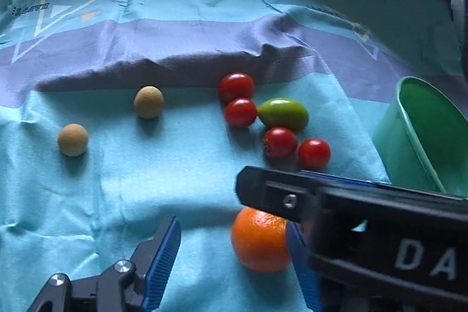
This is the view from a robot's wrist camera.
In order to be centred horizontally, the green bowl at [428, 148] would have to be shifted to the left.
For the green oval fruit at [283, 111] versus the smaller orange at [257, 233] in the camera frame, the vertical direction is up.
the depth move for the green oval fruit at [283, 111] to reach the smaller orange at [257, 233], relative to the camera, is closer
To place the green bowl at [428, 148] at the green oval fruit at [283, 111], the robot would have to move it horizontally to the left in the image.
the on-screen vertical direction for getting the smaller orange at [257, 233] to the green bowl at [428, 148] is up
